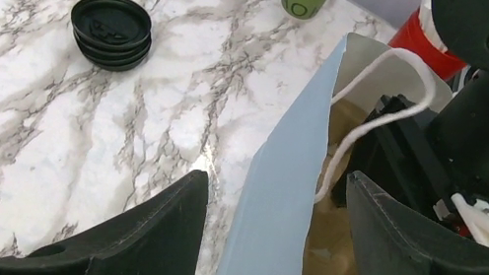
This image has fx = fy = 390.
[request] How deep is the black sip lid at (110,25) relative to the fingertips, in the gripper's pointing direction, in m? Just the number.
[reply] 0.34
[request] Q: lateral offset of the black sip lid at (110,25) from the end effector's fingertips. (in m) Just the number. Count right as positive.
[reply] -0.23
